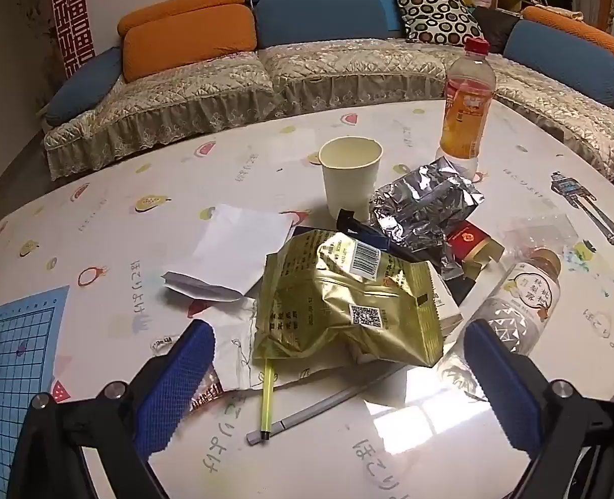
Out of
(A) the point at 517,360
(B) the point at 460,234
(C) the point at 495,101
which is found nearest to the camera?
(A) the point at 517,360

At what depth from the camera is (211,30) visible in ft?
4.286

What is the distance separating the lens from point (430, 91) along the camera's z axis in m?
1.174

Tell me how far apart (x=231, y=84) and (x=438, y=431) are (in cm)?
117.1

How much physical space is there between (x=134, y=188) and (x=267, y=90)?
0.758 meters

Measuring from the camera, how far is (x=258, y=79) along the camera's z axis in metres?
1.039

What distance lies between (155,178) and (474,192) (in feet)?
1.623

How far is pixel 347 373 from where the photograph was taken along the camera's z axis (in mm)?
249

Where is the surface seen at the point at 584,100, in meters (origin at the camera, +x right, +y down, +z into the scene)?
(1.213, -0.667, 0.840)

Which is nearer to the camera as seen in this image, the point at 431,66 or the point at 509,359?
the point at 509,359

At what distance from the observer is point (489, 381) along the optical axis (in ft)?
0.273

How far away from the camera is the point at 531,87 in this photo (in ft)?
2.764

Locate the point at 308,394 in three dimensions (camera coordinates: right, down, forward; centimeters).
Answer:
(-0.1, 12.0, 24.0)

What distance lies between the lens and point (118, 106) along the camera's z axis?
38.58 inches

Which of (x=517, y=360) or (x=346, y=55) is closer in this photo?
(x=517, y=360)

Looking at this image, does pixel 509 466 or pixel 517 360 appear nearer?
pixel 517 360

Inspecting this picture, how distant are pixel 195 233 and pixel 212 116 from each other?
2.764 feet

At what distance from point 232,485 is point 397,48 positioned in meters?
1.565

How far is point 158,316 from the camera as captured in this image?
0.302m

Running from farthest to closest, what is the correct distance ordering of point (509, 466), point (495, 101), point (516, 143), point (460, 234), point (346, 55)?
point (346, 55), point (495, 101), point (516, 143), point (460, 234), point (509, 466)

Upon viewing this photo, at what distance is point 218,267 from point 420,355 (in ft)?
0.745

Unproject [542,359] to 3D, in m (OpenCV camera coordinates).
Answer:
(0.224, 0.111, 0.224)

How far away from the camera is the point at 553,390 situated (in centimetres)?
5.8
